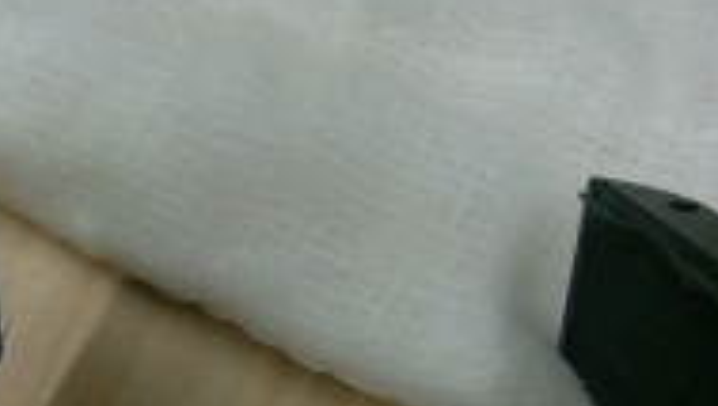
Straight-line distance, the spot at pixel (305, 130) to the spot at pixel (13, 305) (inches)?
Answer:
1.9 inches
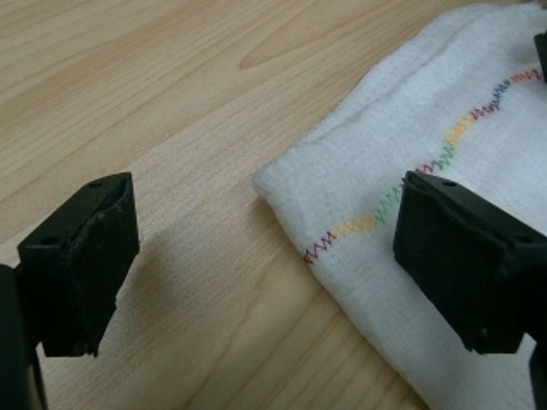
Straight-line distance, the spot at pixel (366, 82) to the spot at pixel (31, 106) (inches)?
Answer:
4.7 inches
